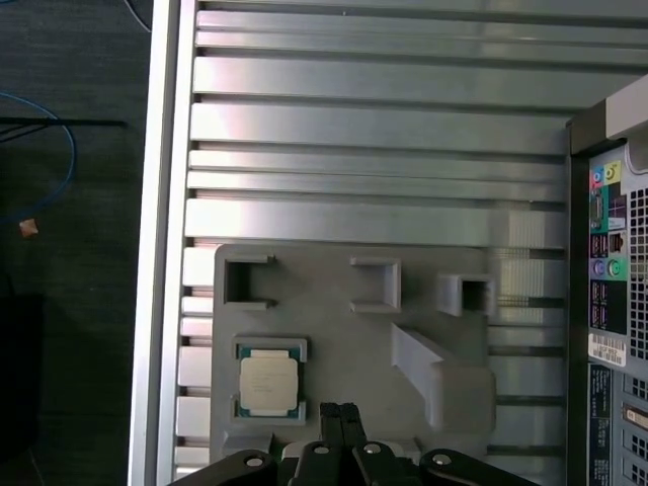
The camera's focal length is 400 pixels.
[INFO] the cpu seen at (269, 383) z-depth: 30 cm.
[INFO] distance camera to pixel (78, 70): 119 cm.
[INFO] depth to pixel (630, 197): 27 cm.
